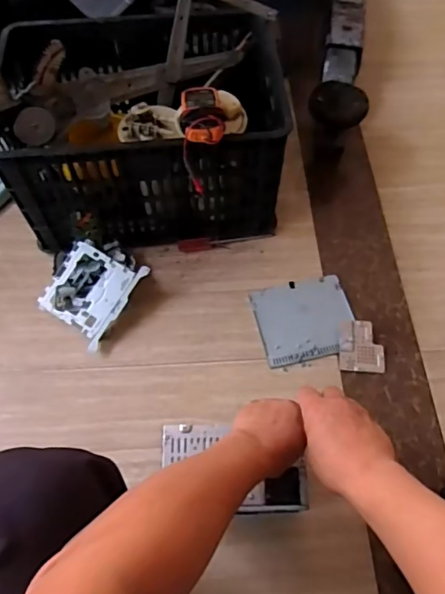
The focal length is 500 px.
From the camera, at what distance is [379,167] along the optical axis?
1132mm

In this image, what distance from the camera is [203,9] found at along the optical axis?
109.0 cm

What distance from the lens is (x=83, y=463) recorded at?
431 mm

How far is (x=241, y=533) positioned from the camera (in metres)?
0.800

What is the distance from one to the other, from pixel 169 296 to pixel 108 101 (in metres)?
0.372

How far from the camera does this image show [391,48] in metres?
1.326

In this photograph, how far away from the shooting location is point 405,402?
86.9 centimetres

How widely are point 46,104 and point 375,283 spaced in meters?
0.680

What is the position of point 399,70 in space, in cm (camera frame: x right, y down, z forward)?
(46.7, -59.9, 129.0)

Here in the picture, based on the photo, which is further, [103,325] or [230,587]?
[103,325]

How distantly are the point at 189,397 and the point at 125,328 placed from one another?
0.182m

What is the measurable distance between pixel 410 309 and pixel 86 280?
0.625 meters

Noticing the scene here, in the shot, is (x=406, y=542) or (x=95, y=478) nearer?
(x=406, y=542)

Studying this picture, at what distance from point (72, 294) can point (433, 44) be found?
45.96 inches

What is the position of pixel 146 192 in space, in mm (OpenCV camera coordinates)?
(-138, -190, 909)

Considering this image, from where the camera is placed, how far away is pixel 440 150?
117.1 cm

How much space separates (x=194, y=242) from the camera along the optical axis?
1025mm

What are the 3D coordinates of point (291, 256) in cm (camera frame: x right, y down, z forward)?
(14.0, -8.2, 101.2)

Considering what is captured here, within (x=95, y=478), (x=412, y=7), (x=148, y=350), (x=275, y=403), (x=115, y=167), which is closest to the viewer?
(x=95, y=478)

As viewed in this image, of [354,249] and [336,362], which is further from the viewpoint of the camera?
[354,249]

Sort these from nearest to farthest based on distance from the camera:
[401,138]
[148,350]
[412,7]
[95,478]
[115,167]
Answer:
1. [95,478]
2. [115,167]
3. [148,350]
4. [401,138]
5. [412,7]

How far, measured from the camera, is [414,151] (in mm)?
1172

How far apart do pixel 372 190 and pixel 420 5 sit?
0.758m
